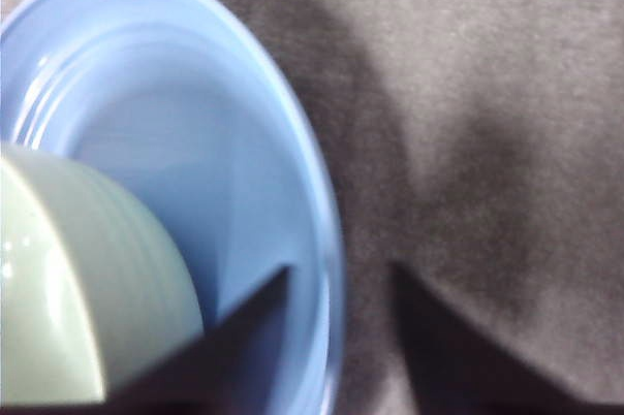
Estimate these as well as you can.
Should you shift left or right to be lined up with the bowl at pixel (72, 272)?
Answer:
Left.
